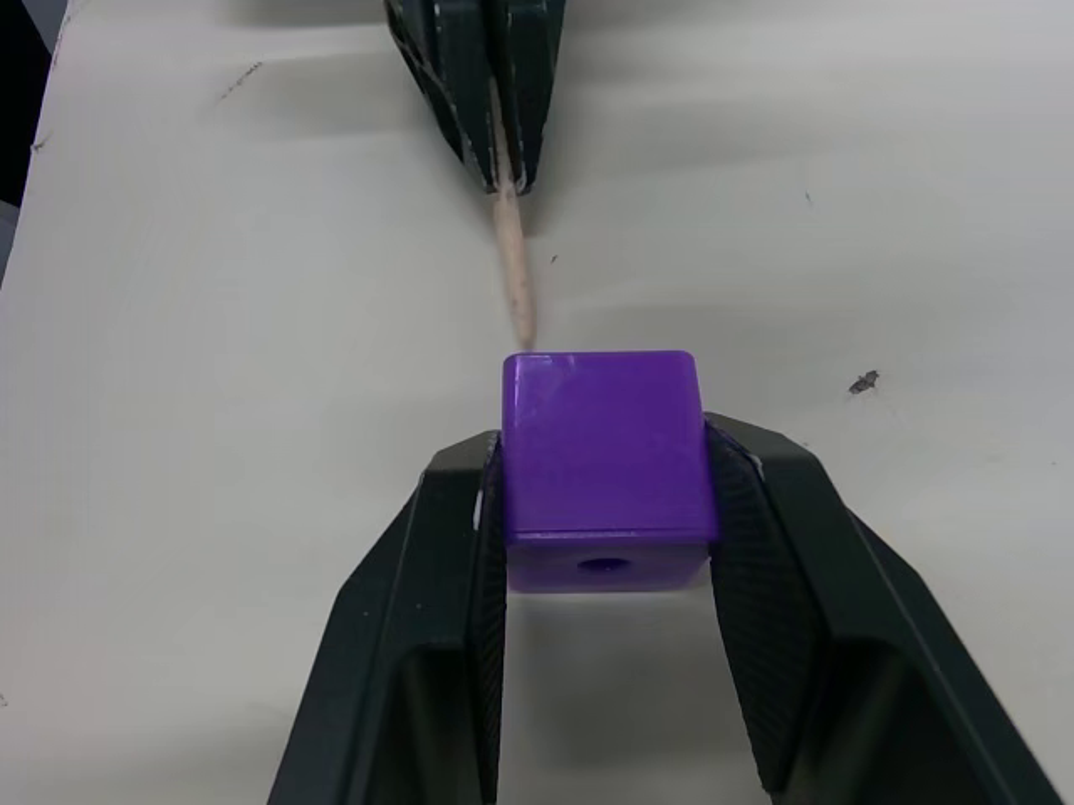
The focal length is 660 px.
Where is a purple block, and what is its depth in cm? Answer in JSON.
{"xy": [601, 462], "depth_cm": 8.5}
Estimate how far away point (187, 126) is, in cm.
14.4
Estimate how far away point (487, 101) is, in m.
0.12
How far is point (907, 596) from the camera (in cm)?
6.2
